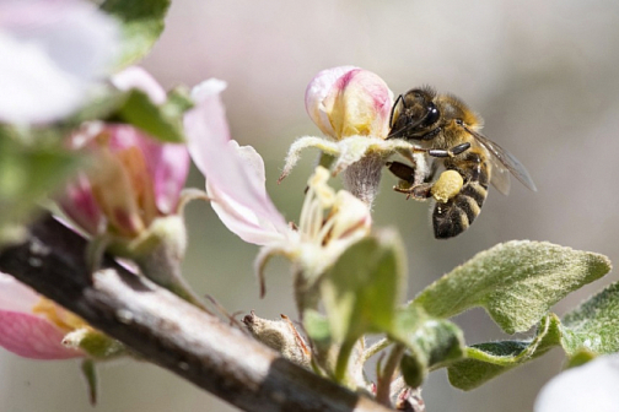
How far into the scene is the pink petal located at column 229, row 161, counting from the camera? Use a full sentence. The camera sees the pink petal located at column 229, row 161 at a depth of 10.8 cm.
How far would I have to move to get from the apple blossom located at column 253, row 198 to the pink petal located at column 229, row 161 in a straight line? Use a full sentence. Measured in 3D, the distance from the apple blossom located at column 253, row 198 to the pink petal located at column 229, row 161 is 0.5 cm.
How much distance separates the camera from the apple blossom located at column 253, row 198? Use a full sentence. From where the picture was taken, the apple blossom located at column 253, row 198 is about 11.1 cm away.
